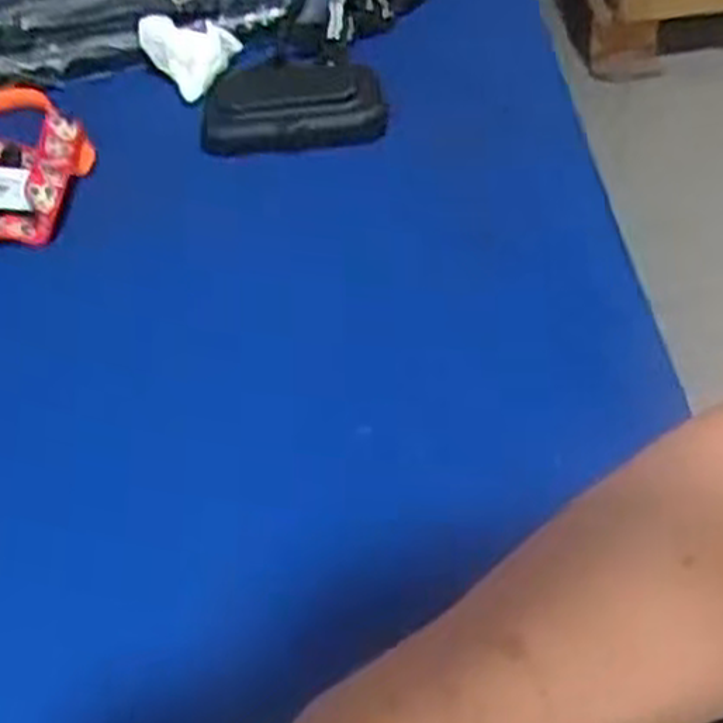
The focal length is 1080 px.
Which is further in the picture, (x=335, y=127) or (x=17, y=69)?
(x=17, y=69)

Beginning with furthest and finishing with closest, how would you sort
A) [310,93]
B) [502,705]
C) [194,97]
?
[194,97], [310,93], [502,705]

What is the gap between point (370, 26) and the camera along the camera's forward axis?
0.764 m

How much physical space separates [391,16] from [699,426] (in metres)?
0.491

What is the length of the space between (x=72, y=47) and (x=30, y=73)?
33 millimetres

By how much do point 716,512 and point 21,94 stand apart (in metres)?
0.557

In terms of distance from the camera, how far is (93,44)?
74.0 cm

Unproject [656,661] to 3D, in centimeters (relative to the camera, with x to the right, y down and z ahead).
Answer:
(9.3, 9.4, 32.9)

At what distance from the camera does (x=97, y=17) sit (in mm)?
741

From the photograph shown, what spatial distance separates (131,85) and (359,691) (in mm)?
531

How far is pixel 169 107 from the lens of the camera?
703 mm

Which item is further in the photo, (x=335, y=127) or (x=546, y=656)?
(x=335, y=127)

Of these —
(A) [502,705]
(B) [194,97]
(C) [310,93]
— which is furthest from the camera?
(B) [194,97]

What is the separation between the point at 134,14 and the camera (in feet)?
2.393

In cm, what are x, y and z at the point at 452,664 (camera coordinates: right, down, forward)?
(2.7, 9.0, 31.2)

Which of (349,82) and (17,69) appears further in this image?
(17,69)

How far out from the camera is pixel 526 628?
0.323 meters

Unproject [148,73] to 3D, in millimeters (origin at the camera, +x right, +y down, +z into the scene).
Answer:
(-141, -191, 737)

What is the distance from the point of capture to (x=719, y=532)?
0.339 metres

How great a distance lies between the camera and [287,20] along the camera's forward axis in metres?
0.743

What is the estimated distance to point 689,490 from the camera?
35.1 centimetres

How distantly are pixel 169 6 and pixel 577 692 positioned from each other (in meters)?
0.563

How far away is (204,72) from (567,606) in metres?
0.508
